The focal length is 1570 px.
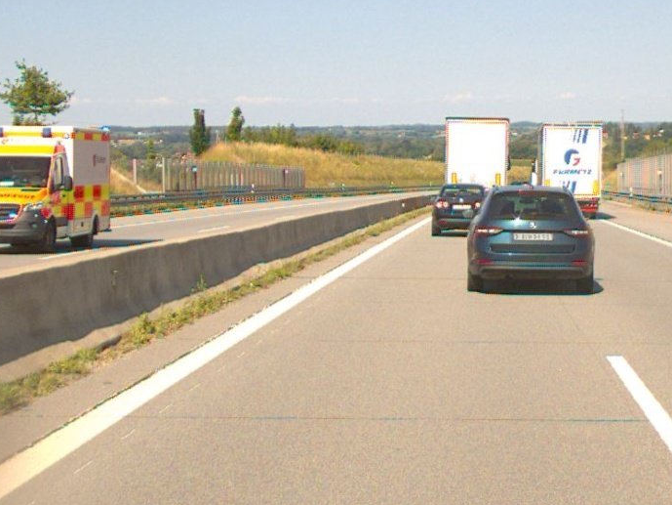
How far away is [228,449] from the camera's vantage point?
920cm

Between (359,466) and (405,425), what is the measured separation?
1550 mm

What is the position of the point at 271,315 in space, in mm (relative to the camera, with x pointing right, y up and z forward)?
(-724, -682, 18263)

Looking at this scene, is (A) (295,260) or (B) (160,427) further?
(A) (295,260)

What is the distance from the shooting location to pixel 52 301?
44.4 feet

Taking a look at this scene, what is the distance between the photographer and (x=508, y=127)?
6284cm

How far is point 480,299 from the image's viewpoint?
68.1 feet

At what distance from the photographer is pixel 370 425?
10.2m

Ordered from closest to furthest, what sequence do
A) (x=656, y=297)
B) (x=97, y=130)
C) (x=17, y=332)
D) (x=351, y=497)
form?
(x=351, y=497), (x=17, y=332), (x=656, y=297), (x=97, y=130)

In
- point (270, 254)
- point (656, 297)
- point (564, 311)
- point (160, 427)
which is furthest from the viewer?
point (270, 254)

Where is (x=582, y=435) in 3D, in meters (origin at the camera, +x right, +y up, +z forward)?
(1.50, -1.06, 9.54)

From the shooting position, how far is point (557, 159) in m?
66.5

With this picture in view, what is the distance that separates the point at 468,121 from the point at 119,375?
169ft

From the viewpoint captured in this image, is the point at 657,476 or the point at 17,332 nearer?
the point at 657,476

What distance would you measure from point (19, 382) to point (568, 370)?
431cm

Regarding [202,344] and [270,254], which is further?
[270,254]

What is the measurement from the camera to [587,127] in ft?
218

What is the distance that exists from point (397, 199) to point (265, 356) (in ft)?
161

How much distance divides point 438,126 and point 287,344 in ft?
161

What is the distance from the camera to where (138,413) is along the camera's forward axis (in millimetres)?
10688

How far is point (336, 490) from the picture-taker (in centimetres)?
795

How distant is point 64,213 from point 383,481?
30.4m

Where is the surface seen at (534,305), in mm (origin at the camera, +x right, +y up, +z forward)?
(2505, -642, 19819)
